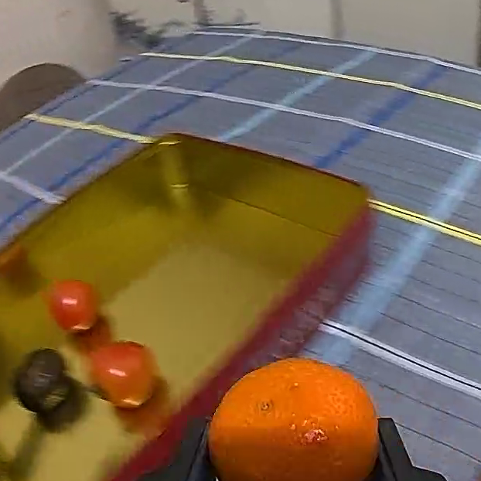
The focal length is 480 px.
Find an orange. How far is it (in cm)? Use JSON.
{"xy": [294, 431], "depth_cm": 9.5}
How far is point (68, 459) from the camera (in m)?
0.210
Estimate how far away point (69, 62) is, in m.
1.519
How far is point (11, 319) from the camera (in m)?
0.274
